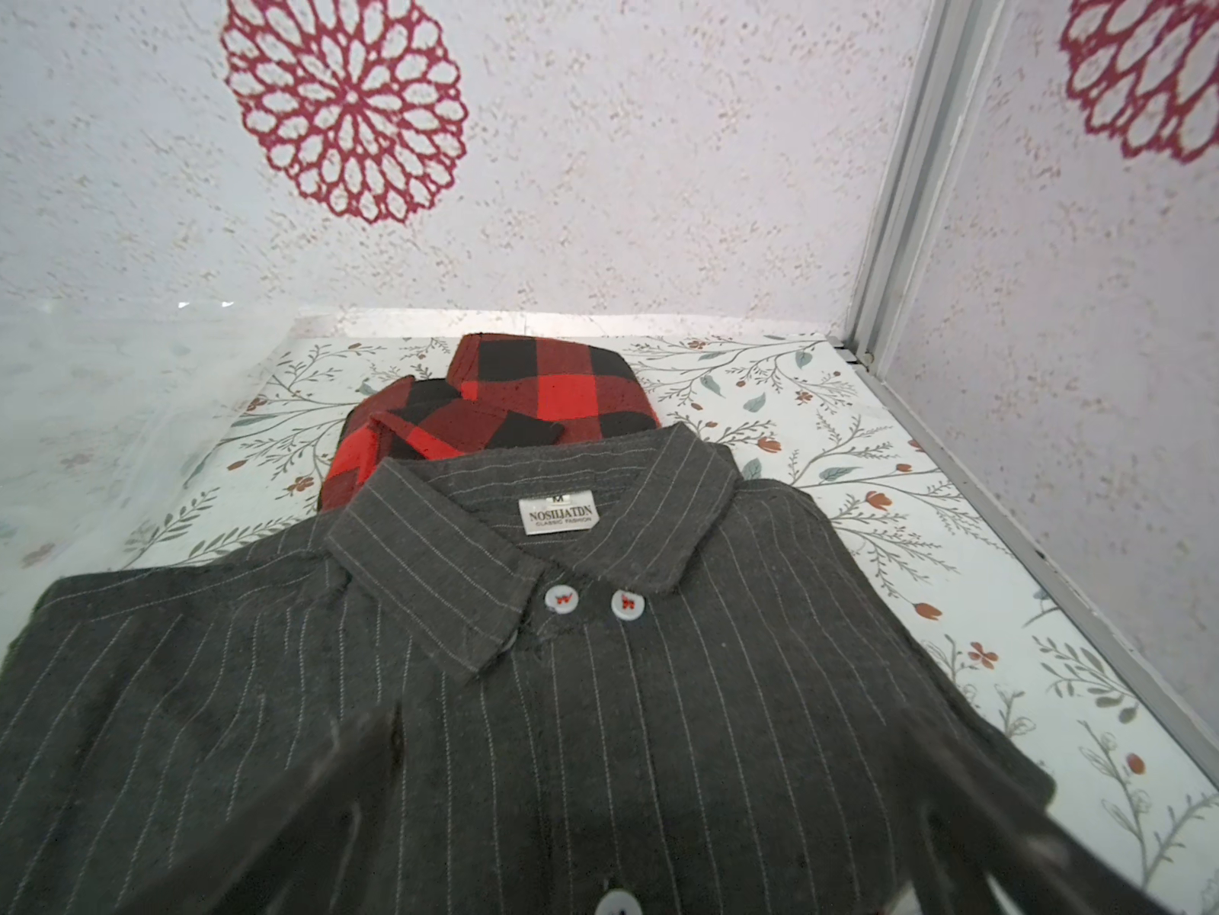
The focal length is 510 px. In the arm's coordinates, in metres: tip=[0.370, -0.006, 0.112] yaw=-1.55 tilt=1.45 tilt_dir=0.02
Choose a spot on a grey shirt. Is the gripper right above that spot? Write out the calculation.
Grey shirt: pixel (659, 754)
Spot straight below the gripper: (638, 865)
Offset right in the picture ≈ 0.005 m
Offset up in the picture ≈ 0.023 m
Picture right, in the arm's axes = (cos(yaw), sin(yaw)) = (cos(-1.55), sin(-1.55)) = (0.021, -1.000)
Picture up, in the arm's axes = (-sin(yaw), cos(yaw)) = (1.000, 0.021)
Move = offset right * picture right + offset up * picture up = 0.005 * (0.021, -1.000) + 0.023 * (1.000, 0.021) = (0.023, -0.005) m
New position = tip + move = (0.370, -0.006) + (0.023, -0.005) = (0.393, -0.011) m
Distance to move = sqrt(0.023^2 + (-0.005)^2) = 0.024 m
Lined up (within 0.02 m)? 0.024 >= 0.02, so no
